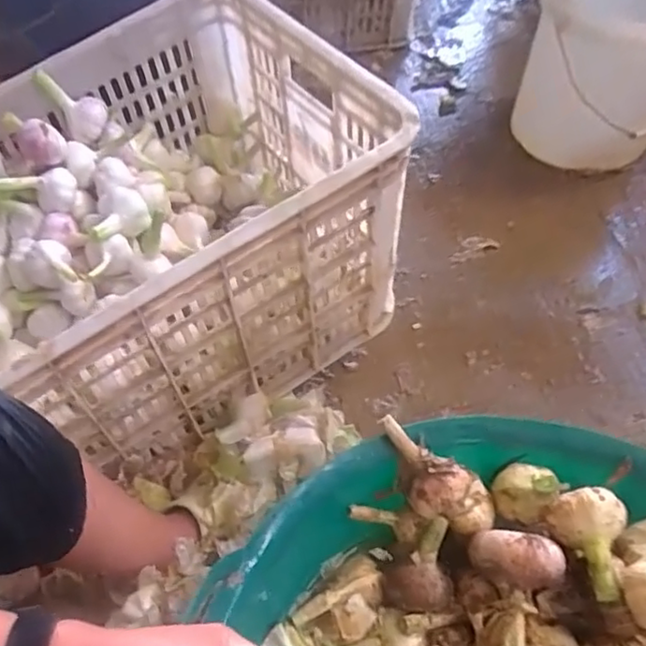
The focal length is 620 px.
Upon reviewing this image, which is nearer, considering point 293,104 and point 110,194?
point 110,194

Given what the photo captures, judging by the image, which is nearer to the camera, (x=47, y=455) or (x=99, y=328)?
(x=47, y=455)

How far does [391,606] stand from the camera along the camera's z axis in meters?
0.566

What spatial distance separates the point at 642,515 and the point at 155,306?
47.5cm

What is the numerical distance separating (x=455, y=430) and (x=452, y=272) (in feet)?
1.290

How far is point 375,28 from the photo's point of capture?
126.1cm

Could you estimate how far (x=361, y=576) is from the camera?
0.582 m

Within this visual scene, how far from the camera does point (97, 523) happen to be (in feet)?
1.604

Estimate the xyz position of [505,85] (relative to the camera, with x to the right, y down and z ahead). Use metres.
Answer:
(0.310, -0.405, 1.219)

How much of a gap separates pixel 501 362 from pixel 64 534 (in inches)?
23.53

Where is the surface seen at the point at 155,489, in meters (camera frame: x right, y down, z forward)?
(-0.193, 0.192, 0.675)

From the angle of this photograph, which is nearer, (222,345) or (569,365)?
(222,345)

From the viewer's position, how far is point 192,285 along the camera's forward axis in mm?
529

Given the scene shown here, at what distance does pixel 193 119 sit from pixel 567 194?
599 mm

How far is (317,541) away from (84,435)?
0.253 metres

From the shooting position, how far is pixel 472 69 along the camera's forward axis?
1254 millimetres

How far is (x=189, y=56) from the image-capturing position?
78.1 cm

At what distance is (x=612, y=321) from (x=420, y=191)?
345 millimetres

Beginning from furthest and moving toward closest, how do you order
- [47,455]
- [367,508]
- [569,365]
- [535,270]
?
[535,270], [569,365], [367,508], [47,455]

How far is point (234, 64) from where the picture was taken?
2.629ft

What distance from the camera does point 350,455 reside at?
560 millimetres

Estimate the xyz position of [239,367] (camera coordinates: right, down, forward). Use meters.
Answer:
(-0.094, 0.052, 0.672)

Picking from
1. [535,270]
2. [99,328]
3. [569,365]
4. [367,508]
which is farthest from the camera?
[535,270]
